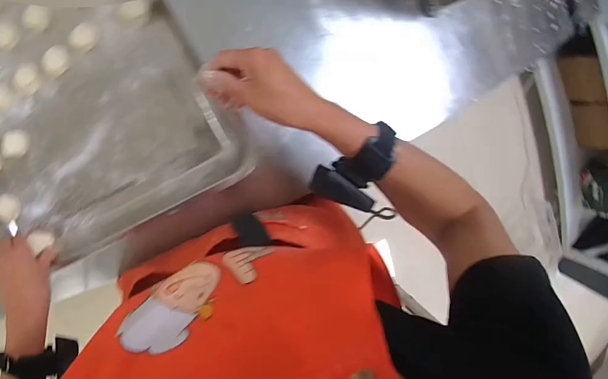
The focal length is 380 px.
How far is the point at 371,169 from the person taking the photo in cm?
37.5

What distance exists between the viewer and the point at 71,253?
17.69 inches

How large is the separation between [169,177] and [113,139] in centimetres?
8.9

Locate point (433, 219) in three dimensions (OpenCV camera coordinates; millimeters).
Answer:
(137, 32, 381)

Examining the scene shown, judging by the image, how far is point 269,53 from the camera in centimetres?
35.6

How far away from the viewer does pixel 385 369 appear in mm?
193

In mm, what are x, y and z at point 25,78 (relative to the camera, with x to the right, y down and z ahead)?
(-352, -144, 380)

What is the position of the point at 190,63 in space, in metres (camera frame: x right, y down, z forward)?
(-0.142, -0.165, 0.460)

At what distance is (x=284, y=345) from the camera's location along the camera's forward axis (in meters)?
0.22

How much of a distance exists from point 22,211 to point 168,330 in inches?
12.49

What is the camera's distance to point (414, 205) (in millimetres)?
385

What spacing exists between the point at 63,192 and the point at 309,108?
0.34 metres

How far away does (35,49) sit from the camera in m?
0.38

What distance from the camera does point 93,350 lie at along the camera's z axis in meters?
0.28

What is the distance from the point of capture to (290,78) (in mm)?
352
